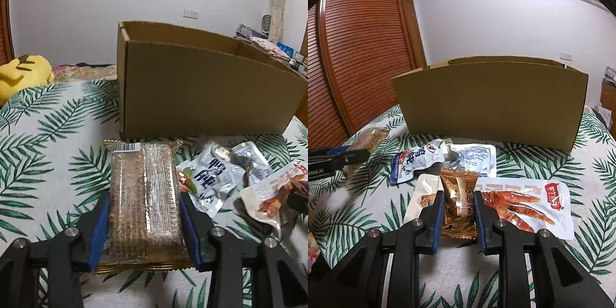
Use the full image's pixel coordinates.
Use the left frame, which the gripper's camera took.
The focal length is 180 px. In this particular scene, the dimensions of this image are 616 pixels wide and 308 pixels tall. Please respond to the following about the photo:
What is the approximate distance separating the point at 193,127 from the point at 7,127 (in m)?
0.286

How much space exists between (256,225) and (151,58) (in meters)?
0.202

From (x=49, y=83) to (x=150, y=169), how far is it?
3.319ft

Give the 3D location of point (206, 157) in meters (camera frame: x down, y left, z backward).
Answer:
(0.004, -0.058, -0.197)

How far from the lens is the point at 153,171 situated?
4.62 inches

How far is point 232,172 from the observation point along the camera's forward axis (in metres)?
0.187

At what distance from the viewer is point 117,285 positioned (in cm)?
11.3

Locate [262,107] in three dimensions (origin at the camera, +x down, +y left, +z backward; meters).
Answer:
(-0.068, -0.164, -0.234)

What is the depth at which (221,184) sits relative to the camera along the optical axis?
17.9 cm

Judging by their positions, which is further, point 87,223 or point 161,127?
point 161,127

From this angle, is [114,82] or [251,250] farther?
[114,82]

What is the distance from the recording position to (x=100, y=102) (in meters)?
0.290

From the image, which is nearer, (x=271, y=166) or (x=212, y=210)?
(x=212, y=210)

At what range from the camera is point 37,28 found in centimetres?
122.9

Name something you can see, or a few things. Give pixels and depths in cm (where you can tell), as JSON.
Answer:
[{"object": "long clear-wrapped snack bar", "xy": [144, 198]}, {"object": "cardboard box", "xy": [206, 91], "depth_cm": 19.7}, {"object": "leaf-print cloth", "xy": [28, 177], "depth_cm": 16.8}]

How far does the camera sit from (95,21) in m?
1.378

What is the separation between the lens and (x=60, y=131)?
0.742 feet

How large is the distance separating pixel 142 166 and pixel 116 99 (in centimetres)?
21.6
